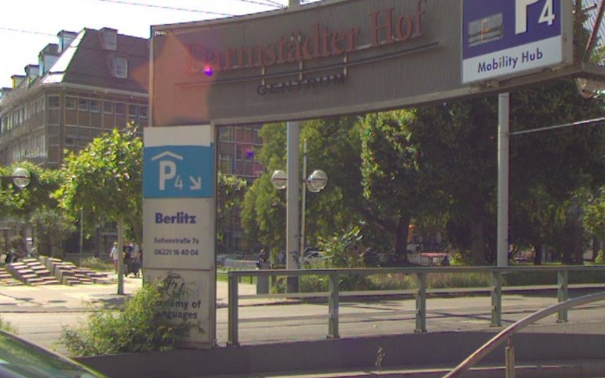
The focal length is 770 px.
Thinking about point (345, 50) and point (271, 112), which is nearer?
point (345, 50)

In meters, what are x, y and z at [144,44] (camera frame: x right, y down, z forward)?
(-1.93, -1.68, 9.41)

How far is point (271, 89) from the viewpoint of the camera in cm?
869

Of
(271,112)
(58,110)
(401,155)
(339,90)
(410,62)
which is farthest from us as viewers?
(58,110)

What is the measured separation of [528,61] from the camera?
6.41 metres

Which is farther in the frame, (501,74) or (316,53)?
(316,53)

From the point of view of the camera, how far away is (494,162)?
27.0m

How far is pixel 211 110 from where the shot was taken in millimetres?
8938

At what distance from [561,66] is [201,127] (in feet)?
13.7

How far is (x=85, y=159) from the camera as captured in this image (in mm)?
22273

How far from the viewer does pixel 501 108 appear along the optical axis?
1067 inches

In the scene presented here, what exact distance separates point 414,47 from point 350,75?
30.1 inches

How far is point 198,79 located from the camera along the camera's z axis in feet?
29.8

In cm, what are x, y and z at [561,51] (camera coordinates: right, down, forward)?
(204, -103, 610)

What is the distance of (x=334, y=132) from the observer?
5029cm

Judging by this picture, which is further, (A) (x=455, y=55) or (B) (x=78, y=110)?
(B) (x=78, y=110)

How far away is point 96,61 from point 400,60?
234ft

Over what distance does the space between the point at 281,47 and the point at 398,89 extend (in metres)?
1.67

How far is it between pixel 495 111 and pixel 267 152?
25.2m

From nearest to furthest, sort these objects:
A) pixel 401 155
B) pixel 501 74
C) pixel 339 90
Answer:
pixel 501 74 → pixel 339 90 → pixel 401 155

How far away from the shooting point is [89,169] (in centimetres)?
2187

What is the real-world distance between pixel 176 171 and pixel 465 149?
2262cm

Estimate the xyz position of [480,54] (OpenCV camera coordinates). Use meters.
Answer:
(1.56, -1.13, 6.79)
